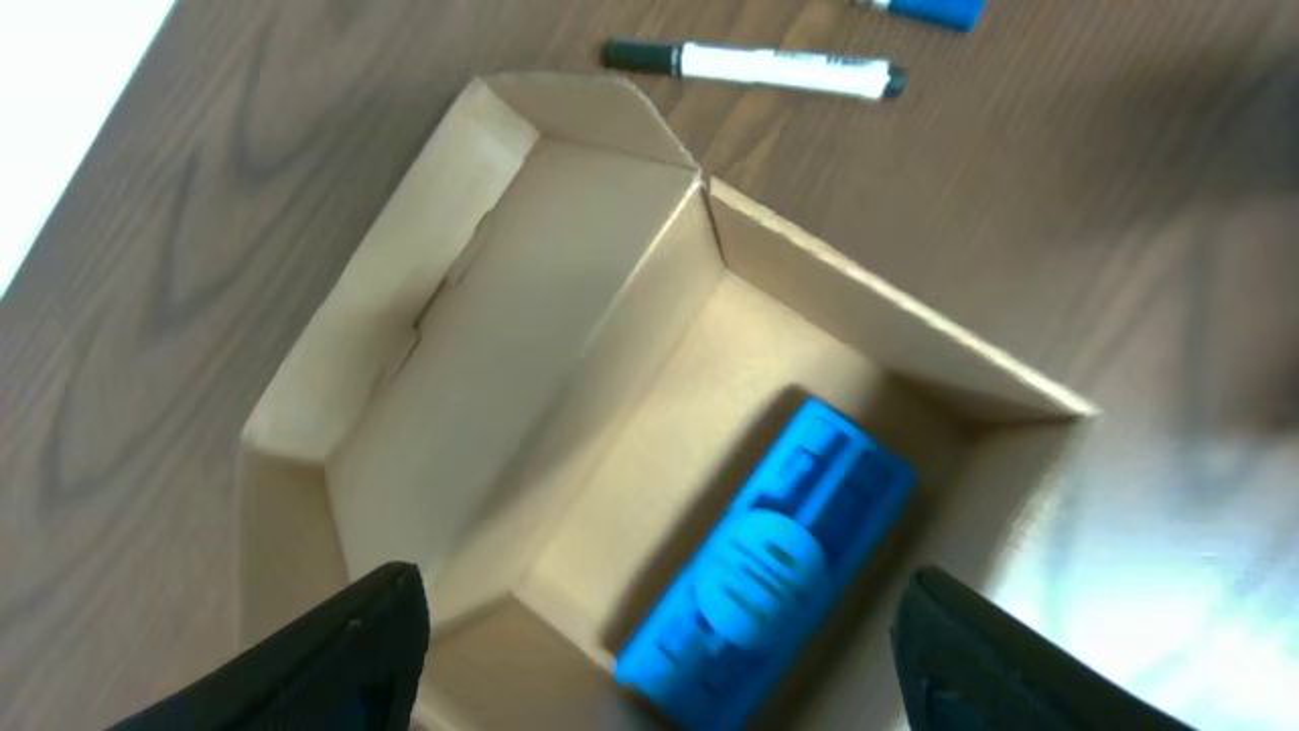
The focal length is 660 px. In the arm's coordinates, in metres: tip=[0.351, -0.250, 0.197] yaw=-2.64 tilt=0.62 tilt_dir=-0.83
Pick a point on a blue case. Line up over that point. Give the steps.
Blue case: pixel (715, 646)
Where the gripper would land: (723, 512)
Offset right in the image ≈ -0.003 m
Offset up in the image ≈ -0.053 m
Image right, in the arm's axes = (cos(yaw), sin(yaw)) = (cos(-2.64), sin(-2.64)) = (-0.877, -0.481)
Image up, in the arm's axes = (-sin(yaw), cos(yaw)) = (0.481, -0.877)
Move = offset right × image right + offset up × image up = -0.003 × (-0.877, -0.481) + (-0.053) × (0.481, -0.877) = (-0.023, 0.048) m
Target = tip + move = (0.351, -0.250) + (-0.023, 0.048) = (0.328, -0.202) m
Length of the move = √((-0.023)² + 0.048²) = 0.053 m
Lined up already (within 0.02 m)? 0.053 ≥ 0.02, so no
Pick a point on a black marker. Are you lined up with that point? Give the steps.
Black marker: pixel (859, 78)
Where the gripper would land: (723, 512)
Offset right in the image ≈ 0.061 m
Offset up in the image ≈ 0.189 m
Image right, in the arm's axes = (cos(yaw), sin(yaw)) = (cos(-2.64), sin(-2.64)) = (-0.877, -0.481)
Image up, in the arm's axes = (-sin(yaw), cos(yaw)) = (0.481, -0.877)
Move = offset right × image right + offset up × image up = 0.061 × (-0.877, -0.481) + 0.189 × (0.481, -0.877) = (0.037, -0.195) m
Target = tip + move = (0.351, -0.250) + (0.037, -0.195) = (0.388, -0.445) m
Length of the move = √(0.037² + (-0.195)²) = 0.198 m
Lined up (within 0.02 m)? 0.198 ≥ 0.02, so no
